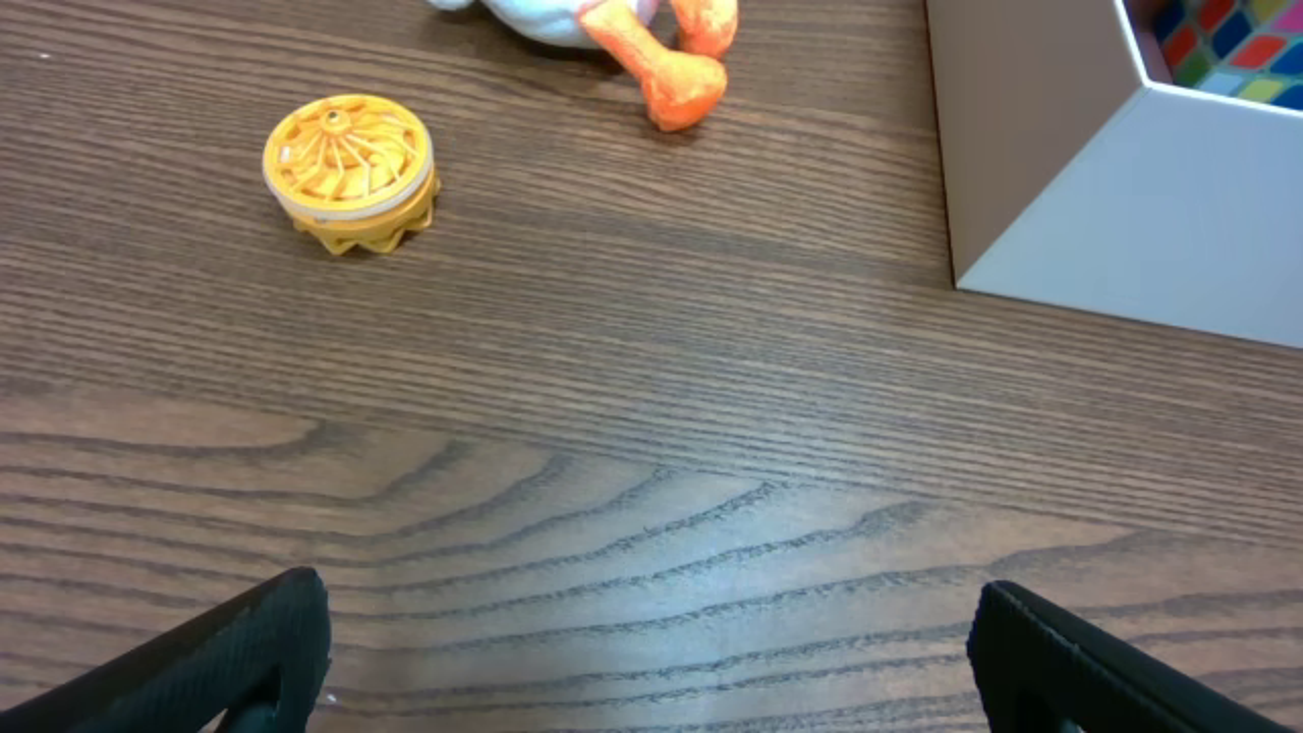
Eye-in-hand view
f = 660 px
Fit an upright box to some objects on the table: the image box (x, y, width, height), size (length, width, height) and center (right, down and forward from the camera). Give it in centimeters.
- yellow plastic gear toy: [263, 94, 177, 161], [4.8, 4.6, 2.9], [-9.4, -5.9, 21.5] cm

